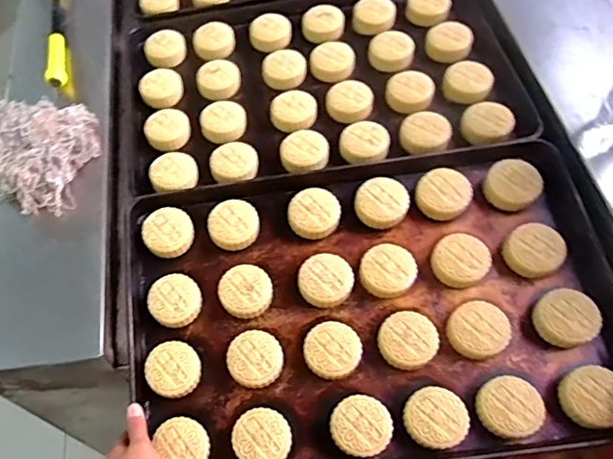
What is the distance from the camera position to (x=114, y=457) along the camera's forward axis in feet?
1.792

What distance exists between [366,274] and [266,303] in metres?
0.133

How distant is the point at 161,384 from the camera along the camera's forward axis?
0.603 metres

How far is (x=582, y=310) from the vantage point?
673 millimetres

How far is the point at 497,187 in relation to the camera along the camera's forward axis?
29.65 inches

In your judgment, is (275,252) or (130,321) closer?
(130,321)

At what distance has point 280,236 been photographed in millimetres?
734

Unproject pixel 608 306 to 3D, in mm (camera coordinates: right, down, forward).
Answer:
(355, 96, 677)

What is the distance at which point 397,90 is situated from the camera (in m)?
0.859

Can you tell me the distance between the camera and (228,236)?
27.64 inches

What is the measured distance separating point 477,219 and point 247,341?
1.182 ft

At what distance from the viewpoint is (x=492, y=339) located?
65.0 cm

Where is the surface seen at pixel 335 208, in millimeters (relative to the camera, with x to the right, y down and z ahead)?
(35, -26, 729)

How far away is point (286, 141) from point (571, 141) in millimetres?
393

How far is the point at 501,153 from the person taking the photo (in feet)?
2.598

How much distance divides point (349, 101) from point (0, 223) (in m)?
0.547

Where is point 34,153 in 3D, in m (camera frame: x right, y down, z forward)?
(-0.384, -0.107, 0.704)

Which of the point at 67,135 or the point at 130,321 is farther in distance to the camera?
the point at 67,135

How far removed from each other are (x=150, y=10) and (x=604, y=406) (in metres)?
0.927

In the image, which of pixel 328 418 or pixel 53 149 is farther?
pixel 53 149

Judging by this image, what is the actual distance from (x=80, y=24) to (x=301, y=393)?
0.772m
